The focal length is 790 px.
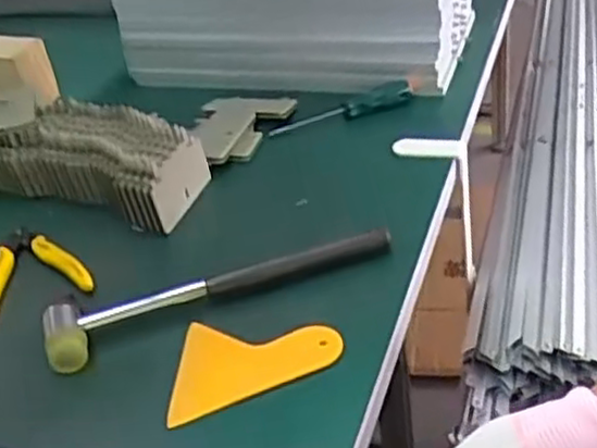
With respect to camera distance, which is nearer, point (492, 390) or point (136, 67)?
point (492, 390)

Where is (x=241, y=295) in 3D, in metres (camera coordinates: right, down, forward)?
(-0.038, 0.049, 0.546)

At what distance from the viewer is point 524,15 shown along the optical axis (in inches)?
43.94

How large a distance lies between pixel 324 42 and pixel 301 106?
6.2 centimetres

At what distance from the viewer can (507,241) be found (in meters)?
0.744

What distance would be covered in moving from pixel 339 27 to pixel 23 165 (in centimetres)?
29.9

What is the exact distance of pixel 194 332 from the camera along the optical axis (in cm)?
51.4

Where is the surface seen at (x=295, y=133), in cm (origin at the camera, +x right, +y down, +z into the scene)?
(-0.3, -8.3, 72.1)

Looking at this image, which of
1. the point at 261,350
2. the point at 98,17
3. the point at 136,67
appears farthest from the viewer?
the point at 98,17

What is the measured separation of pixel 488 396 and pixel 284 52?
1.237 ft

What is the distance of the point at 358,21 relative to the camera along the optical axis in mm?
717

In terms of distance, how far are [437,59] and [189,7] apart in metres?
0.252

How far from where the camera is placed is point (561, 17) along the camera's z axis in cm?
109.8

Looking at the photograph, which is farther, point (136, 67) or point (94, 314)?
point (136, 67)

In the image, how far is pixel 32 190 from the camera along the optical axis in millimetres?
684

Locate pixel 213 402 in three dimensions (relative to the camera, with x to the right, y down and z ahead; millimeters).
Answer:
(-48, 103, 462)

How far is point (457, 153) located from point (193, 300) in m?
0.258

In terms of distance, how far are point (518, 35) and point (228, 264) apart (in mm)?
567

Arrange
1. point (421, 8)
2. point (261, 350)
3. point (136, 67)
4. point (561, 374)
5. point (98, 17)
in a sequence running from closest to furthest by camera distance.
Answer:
point (261, 350) → point (561, 374) → point (421, 8) → point (136, 67) → point (98, 17)

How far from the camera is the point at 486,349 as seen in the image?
2.138 ft

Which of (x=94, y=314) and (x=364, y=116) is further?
(x=364, y=116)

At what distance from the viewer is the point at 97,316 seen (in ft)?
1.717

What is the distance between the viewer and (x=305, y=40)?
0.747 m
